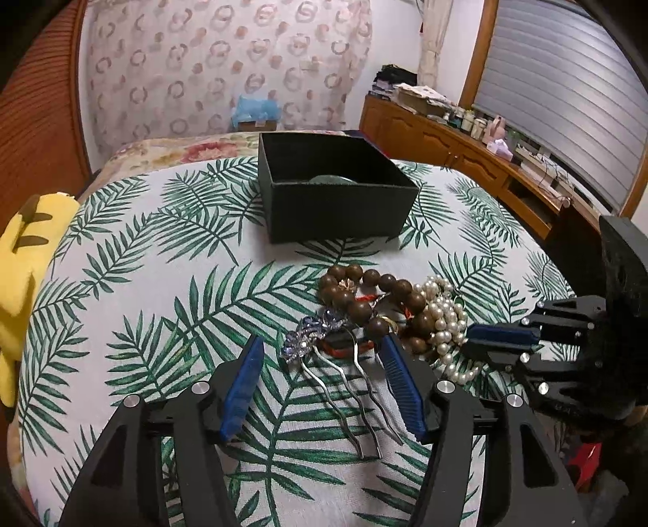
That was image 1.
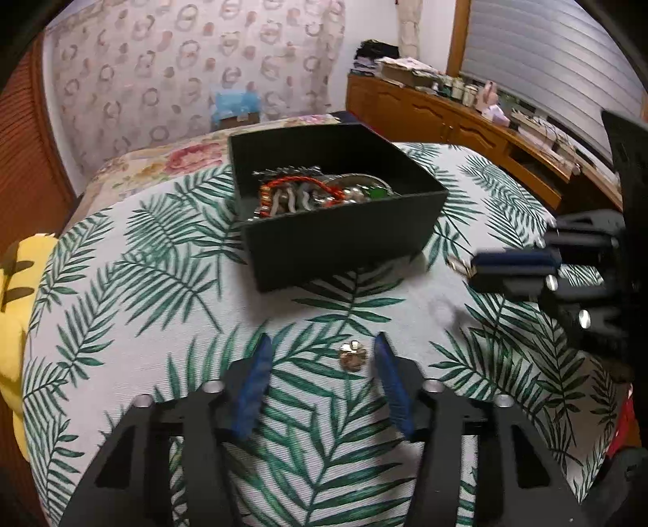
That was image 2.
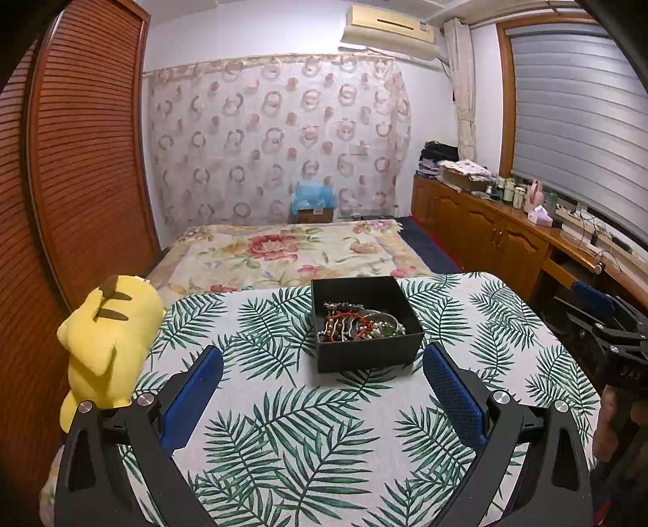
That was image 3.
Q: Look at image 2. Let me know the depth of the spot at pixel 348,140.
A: Roughly 21.4cm.
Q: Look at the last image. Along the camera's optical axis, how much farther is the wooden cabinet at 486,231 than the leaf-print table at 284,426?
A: 115.5cm, approximately.
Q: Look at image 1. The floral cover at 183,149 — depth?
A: Somewhere near 96.4cm.
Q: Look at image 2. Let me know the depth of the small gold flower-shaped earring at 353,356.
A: Somewhere near 12.7cm.
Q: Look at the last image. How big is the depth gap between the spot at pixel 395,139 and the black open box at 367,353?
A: Approximately 166.2cm.
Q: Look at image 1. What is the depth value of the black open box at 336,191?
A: Approximately 17.8cm.
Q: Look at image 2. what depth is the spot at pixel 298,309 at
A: I'd say 14.7cm.
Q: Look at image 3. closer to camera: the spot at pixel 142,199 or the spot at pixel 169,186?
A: The nearer one is the spot at pixel 142,199.
